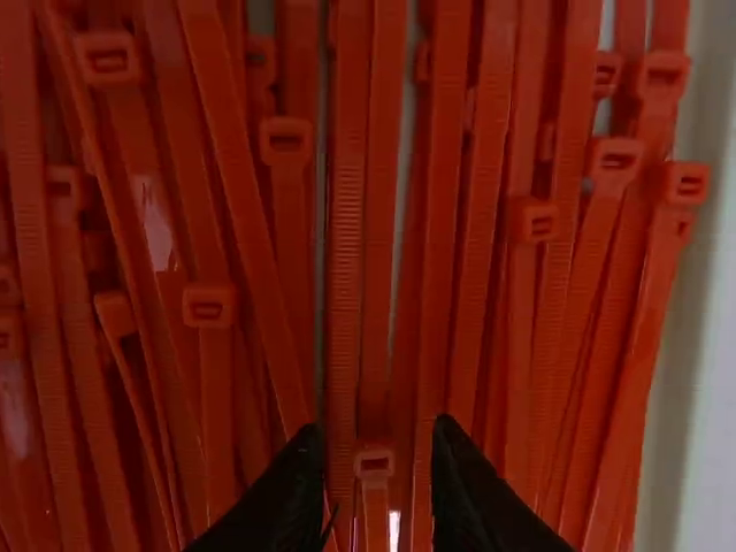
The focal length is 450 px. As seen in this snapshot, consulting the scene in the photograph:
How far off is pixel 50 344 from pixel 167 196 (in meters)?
0.039

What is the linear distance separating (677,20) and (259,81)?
8.0 cm

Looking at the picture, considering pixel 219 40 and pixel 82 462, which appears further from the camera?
pixel 82 462

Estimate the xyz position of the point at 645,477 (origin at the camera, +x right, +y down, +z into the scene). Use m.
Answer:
(0.068, 0.050, 0.113)

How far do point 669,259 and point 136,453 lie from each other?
120mm

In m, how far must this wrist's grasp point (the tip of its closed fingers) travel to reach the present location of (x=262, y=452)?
0.025

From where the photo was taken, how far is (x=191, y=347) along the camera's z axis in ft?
0.292

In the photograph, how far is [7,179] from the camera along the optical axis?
82 mm

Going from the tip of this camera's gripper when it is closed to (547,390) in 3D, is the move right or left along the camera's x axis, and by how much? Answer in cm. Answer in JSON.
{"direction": "right", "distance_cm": 3.7}

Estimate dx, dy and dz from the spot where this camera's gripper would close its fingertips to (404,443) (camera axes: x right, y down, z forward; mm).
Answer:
(5, 2, 5)

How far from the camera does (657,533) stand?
0.390 feet

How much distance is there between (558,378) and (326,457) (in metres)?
0.054

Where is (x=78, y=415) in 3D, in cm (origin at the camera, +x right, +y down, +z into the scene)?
(-6.3, 2.9, 9.4)

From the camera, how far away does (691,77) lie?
0.090 m

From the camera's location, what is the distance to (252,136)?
8.2 cm

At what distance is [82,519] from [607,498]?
120 mm

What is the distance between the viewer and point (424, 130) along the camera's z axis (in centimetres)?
8.5

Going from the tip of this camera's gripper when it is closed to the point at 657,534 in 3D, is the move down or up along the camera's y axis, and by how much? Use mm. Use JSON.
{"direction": "down", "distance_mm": 34}

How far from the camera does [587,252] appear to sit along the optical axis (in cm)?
9.1

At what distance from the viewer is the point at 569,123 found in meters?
0.085

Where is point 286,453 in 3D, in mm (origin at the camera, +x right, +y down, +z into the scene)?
(-16, 30, 78)

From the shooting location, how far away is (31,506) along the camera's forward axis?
3.78 inches

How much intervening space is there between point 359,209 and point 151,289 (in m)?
0.043
